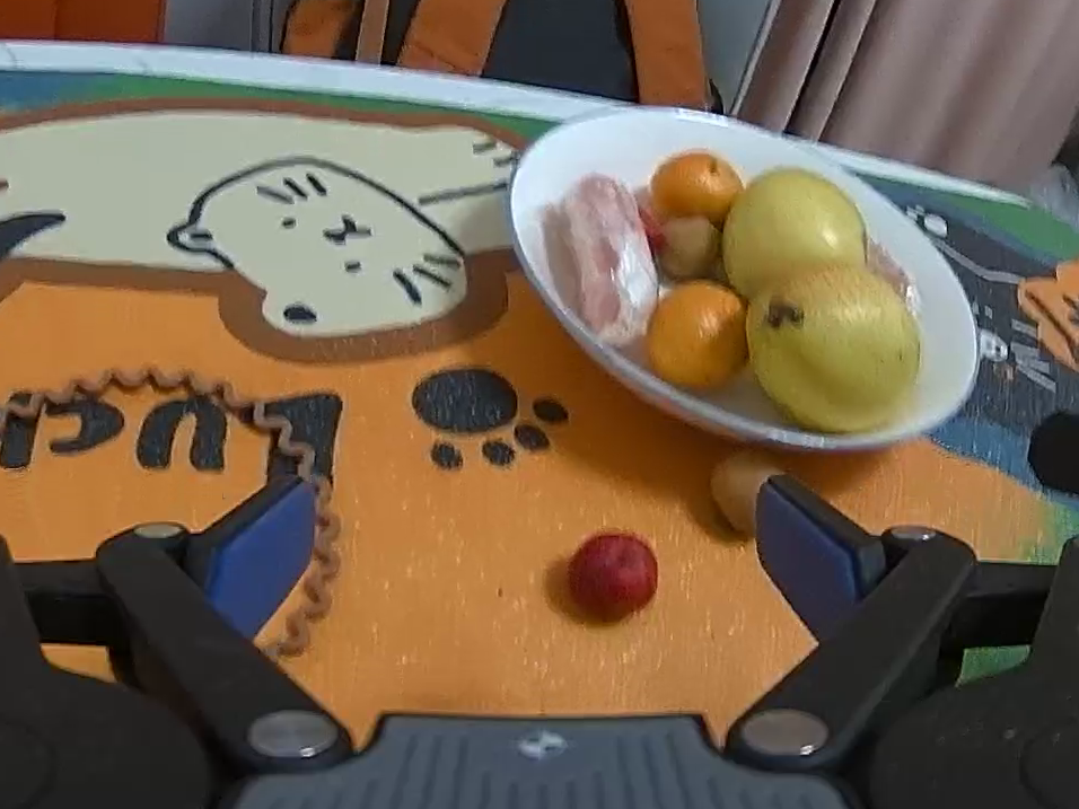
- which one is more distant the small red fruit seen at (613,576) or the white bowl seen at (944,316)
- the white bowl
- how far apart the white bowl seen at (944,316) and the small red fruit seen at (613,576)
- roughly 205 millimeters
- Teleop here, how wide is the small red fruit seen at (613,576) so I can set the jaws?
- roughly 27 millimeters
